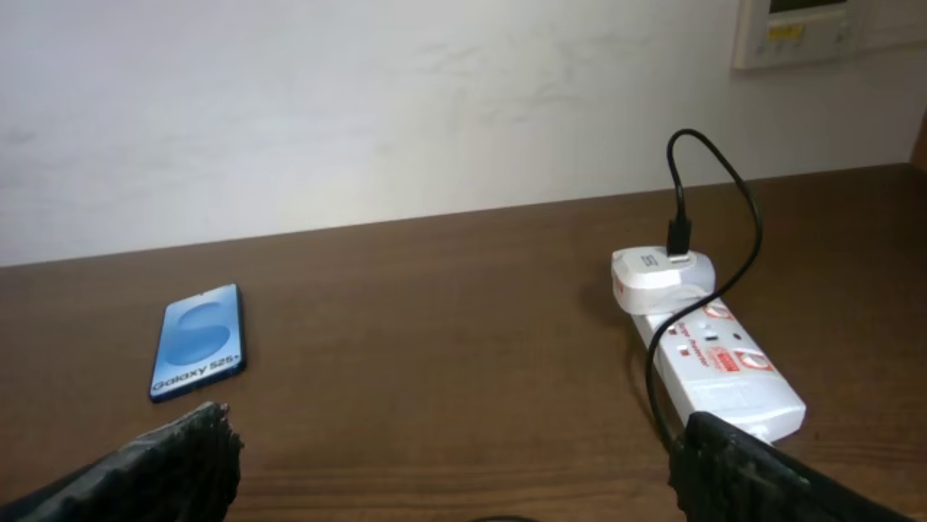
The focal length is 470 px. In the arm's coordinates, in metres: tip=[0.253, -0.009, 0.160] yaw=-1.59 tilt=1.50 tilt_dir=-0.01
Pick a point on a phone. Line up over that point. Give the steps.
Phone: at (200, 345)
Spot straight below the gripper: below the image
Error right in the image ≈ -0.259 m
Error up in the image ≈ 0.262 m
Image right, in the arm's axes = (cos(yaw), sin(yaw)) = (cos(-1.59), sin(-1.59)) = (-0.019, -1.000)
Image up, in the arm's axes = (-sin(yaw), cos(yaw)) = (1.000, -0.019)
Move = error right · image right + error up · image up = -0.259 · (-0.019, -1.000) + 0.262 · (1.000, -0.019) = (0.267, 0.254) m
Target = tip + move = (0.253, -0.009) + (0.267, 0.254) = (0.520, 0.245) m
Length of the move = √(0.267² + 0.254²) = 0.369 m
Lined up to begin with (within 0.02 m)? 0.369 ≥ 0.02, so no
